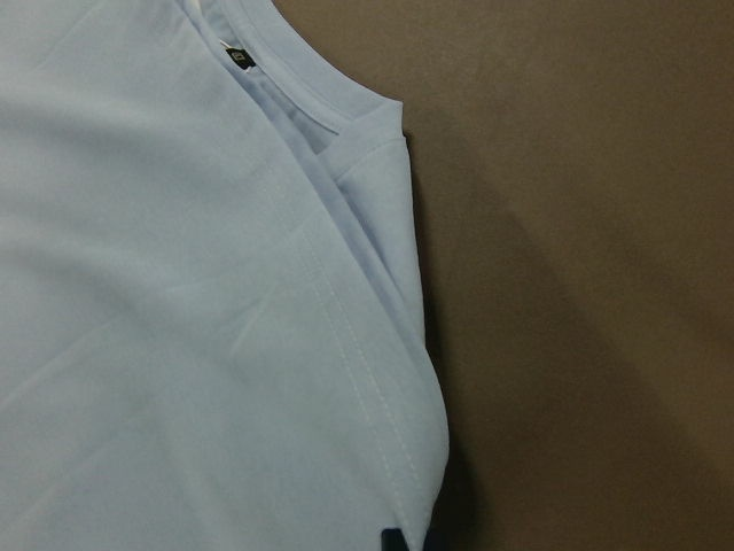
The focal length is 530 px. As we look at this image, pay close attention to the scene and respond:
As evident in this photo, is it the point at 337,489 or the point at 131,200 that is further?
the point at 131,200

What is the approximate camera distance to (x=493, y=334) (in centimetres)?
20.4

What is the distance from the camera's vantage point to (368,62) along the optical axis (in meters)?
0.246

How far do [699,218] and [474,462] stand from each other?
0.120 m

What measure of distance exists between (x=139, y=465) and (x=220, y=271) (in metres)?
0.095

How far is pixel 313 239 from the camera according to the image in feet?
0.754

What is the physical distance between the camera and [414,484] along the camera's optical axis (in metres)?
0.171

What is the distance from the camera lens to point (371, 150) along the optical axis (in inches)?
9.20

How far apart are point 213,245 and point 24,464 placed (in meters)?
0.145

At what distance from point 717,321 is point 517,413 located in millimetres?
75

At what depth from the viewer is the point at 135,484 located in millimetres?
239

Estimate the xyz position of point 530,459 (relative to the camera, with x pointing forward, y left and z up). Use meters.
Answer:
(0.191, -0.058, -0.067)

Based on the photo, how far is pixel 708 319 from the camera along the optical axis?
18.3 cm

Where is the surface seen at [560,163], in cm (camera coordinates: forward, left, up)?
(20.9, -7.6, 4.3)

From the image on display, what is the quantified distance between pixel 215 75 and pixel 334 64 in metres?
0.065

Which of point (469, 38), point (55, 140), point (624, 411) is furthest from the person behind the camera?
point (55, 140)

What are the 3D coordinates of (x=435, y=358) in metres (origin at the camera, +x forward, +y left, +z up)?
(0.209, -0.026, -0.034)

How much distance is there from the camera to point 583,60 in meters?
0.214

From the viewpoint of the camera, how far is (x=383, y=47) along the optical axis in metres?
0.245

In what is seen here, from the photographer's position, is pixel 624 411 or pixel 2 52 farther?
pixel 2 52

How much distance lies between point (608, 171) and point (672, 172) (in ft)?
0.072

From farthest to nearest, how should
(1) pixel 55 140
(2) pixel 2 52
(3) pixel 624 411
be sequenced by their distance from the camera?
1. (2) pixel 2 52
2. (1) pixel 55 140
3. (3) pixel 624 411

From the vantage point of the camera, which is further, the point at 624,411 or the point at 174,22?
the point at 174,22
